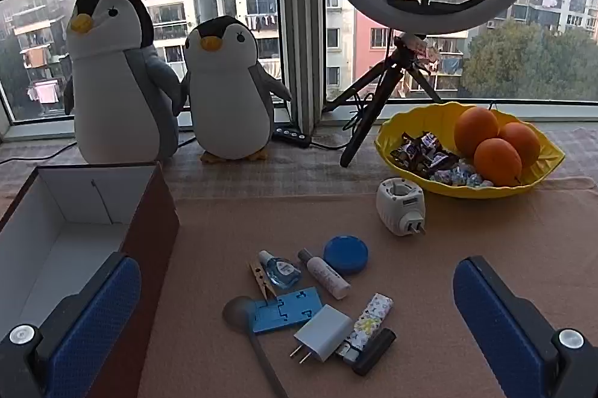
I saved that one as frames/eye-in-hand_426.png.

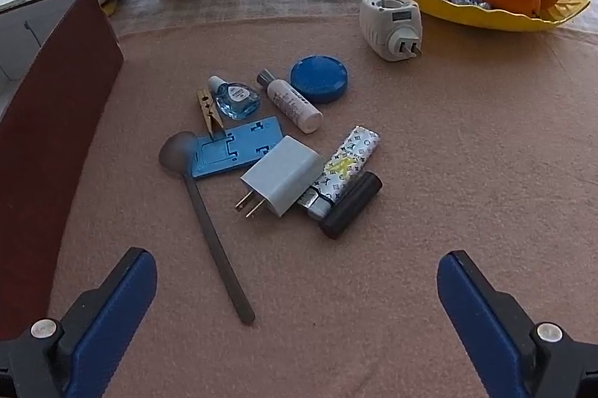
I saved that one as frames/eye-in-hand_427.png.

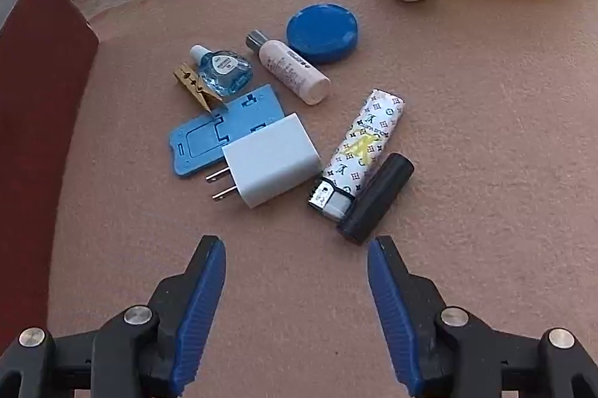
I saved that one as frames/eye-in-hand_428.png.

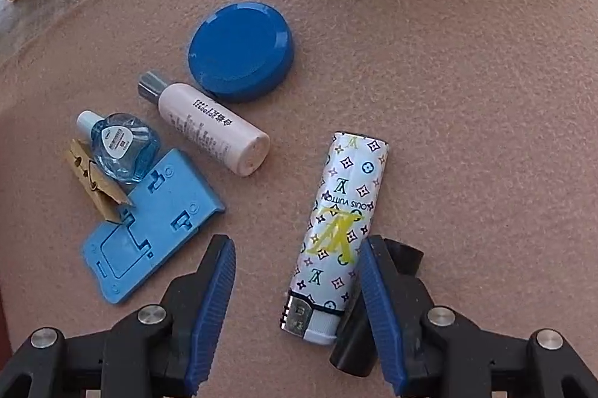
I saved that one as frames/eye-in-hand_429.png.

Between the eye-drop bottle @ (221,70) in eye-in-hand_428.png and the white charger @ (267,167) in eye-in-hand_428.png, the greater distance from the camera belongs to the eye-drop bottle.
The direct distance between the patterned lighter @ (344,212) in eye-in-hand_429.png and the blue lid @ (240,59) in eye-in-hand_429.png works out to 8.1 cm.
